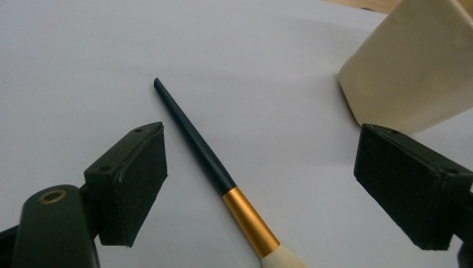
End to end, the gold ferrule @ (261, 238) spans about 46 mm.
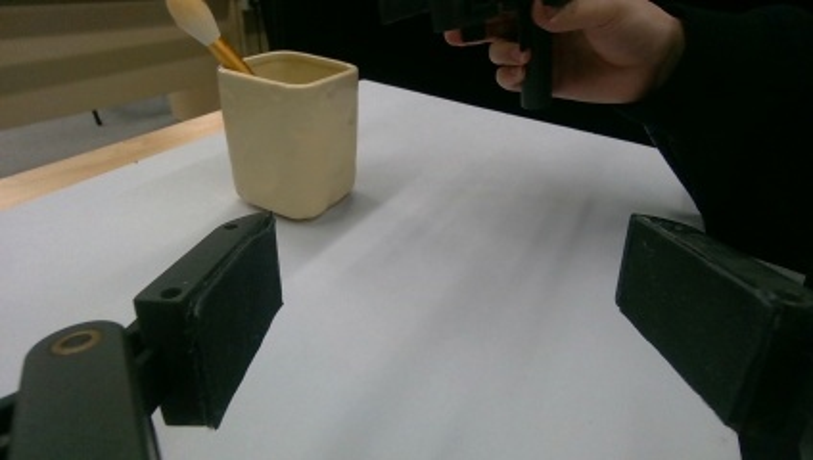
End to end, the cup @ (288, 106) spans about 138 mm.
